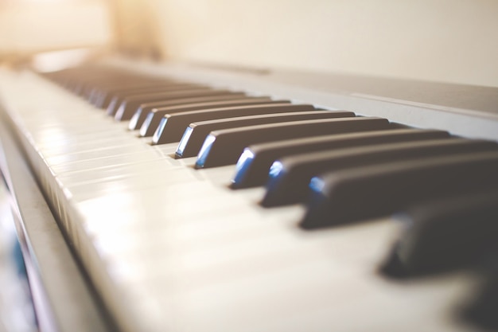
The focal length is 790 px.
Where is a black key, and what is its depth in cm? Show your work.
Position in the image: (344, 159)
Edges: (268, 181), (494, 142)
Span in the image = sqrt((494 - 268)^2 + (181 - 142)^2) = 229 px
Real span ≈ 8.0 cm
Distance = focal length * real span / span in the image = 790 * 8.0 / 229 = 27.6 cm
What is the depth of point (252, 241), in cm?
24.4
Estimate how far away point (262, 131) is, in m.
0.339
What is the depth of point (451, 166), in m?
0.262
